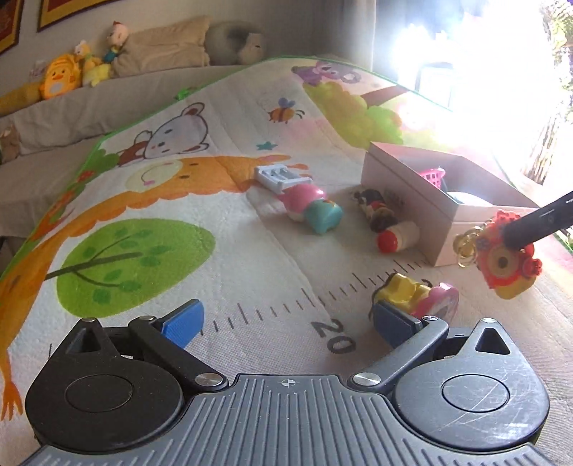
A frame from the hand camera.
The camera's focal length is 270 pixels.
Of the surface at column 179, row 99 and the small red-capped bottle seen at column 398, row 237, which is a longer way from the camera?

surface at column 179, row 99

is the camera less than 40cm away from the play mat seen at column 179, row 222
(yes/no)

Yes

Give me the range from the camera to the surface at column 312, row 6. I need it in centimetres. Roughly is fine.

103

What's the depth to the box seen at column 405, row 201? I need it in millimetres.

280

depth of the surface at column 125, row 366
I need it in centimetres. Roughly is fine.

6

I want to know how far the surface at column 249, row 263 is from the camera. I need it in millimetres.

225

